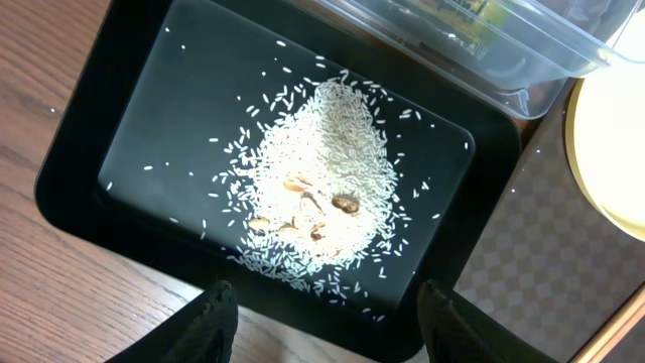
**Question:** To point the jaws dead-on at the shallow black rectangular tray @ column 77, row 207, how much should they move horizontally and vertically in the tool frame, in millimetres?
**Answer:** left 169, down 40

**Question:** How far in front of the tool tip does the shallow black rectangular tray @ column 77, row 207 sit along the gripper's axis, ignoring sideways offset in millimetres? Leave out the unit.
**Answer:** 120

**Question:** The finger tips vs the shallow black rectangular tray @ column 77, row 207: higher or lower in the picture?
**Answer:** lower

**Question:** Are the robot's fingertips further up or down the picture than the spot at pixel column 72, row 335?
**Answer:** up

